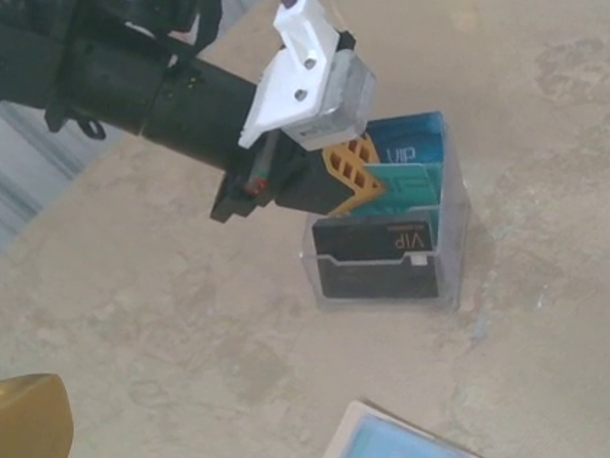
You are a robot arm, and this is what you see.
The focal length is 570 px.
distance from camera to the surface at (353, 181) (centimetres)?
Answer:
I'd estimate 35.3 cm.
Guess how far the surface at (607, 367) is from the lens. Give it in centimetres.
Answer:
It's about 31.6 cm away.
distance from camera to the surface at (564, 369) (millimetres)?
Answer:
It's 327 mm away.
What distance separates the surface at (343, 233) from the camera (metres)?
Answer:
Depth: 0.398 m.
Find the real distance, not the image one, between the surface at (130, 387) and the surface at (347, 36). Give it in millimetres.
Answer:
Estimated: 330 mm.
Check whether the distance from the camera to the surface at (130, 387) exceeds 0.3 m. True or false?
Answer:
true
